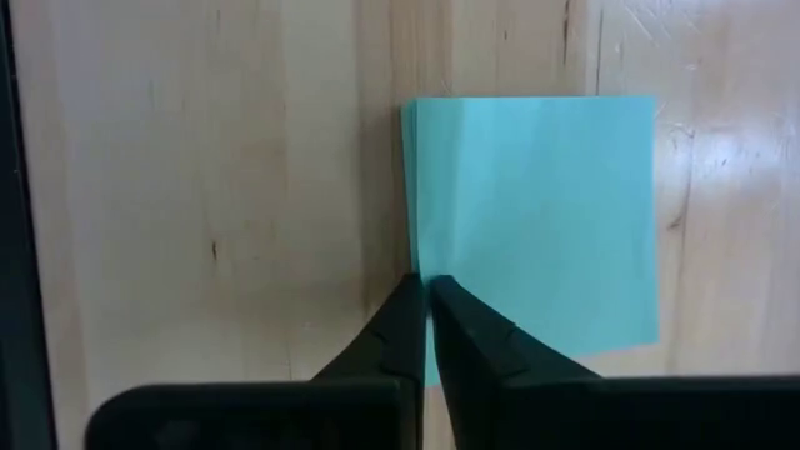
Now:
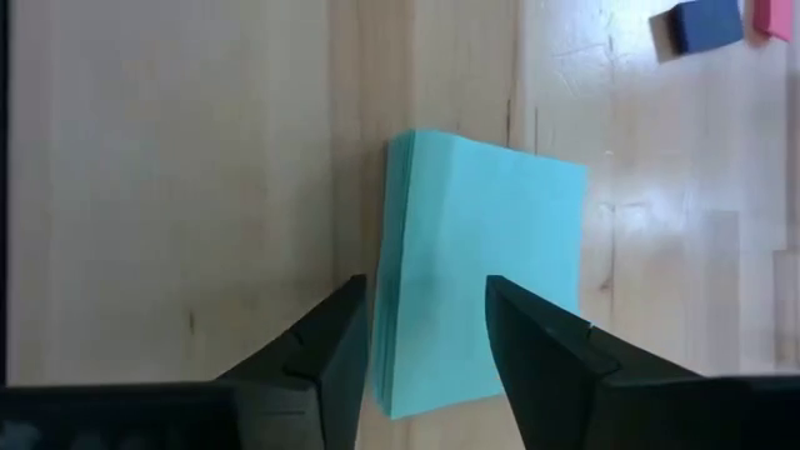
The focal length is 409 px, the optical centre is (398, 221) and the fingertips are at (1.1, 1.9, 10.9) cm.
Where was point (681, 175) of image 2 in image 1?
[784, 92]
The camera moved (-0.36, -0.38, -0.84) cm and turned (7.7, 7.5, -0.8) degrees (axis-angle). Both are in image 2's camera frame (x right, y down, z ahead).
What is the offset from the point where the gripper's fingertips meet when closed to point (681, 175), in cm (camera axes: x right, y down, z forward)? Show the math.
Same point in image 1: (784, 92)
Lens distortion: small
Corrected for the turn = (784, 92) rotated by (-7.7, -7.5, 0.8) degrees = (686, 164)
Shift in y = 164 - 175 = -11 px
Pixels from centre = 164 - 221 = -57 px
Depth = (focal length × move down - pixels from centre × move ahead) / shift = (409 × (-0.38) - (-57) × (-0.84)) / (-11) = (-155.42 - 47.88) / (-11) = -203.3 / (-11) = 18.5 cm
Right of the camera ≈ 13.0 cm
Down from the camera ≈ -2.1 cm
From the fingertips = (right, down, depth) - fingertips = (13.0, -2.1, 18.5) - (1.1, 1.9, 10.9) = (11.9, -4.0, 7.6) cm
Would closing now pinch that exact spot? no
